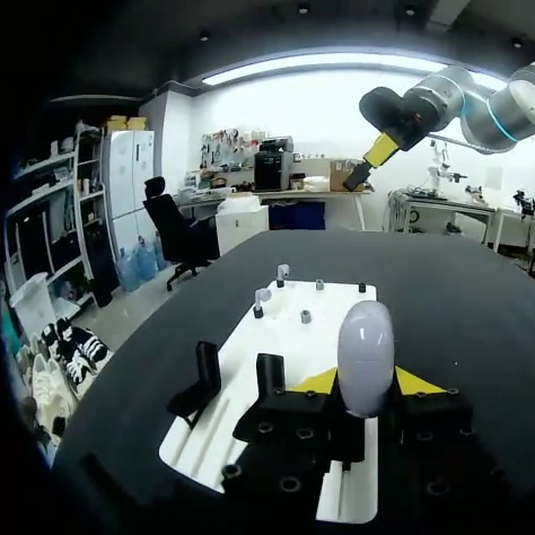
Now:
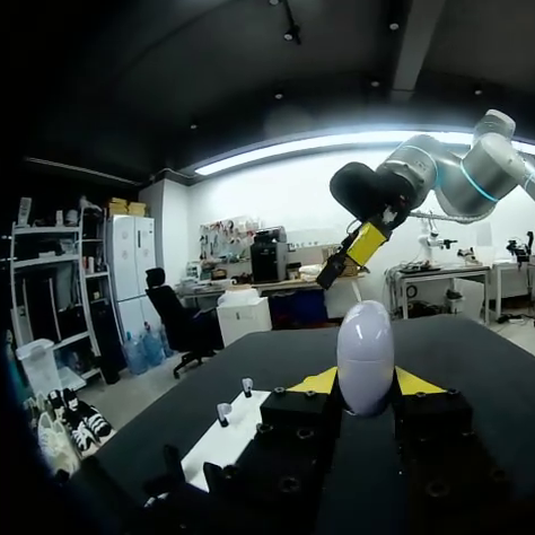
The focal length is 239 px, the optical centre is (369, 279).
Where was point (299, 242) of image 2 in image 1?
[306, 153]
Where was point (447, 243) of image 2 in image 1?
[457, 177]
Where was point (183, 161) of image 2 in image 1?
[189, 73]
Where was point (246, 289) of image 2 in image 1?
[247, 196]
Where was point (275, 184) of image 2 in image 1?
[288, 95]
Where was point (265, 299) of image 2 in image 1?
[266, 207]
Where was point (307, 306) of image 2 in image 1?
[306, 217]
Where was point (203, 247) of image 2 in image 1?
[204, 157]
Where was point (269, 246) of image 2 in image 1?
[274, 155]
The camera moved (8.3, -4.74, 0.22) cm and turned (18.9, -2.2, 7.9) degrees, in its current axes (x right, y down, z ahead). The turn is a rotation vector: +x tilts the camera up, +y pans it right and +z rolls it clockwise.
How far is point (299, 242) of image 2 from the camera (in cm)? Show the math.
Match in image 1: (306, 153)
Lens distortion: too large to triangulate
Depth by eye ≈ 305.7 cm
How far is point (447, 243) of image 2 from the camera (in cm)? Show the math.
Match in image 1: (457, 177)
Lens distortion: too large to triangulate
Depth by eye ≈ 257.2 cm
